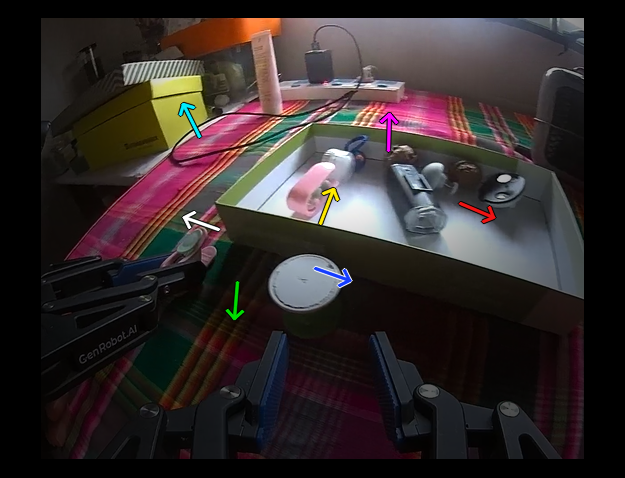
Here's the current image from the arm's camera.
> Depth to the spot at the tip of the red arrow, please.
18.4 cm, roughly.
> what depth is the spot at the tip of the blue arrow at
About 16.1 cm.
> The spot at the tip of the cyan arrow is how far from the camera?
Roughly 41.8 cm.
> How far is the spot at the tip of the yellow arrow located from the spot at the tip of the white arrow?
It's about 14.1 cm.
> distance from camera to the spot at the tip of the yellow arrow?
21.7 cm or so.
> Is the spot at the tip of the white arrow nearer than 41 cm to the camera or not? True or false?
True.
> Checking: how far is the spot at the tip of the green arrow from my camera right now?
Approximately 15.4 cm.
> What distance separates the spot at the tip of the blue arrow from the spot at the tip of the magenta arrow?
Around 30.1 cm, point to point.
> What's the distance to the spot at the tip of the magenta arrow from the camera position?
Roughly 36.1 cm.
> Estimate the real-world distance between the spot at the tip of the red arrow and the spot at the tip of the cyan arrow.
Close to 49.9 cm.
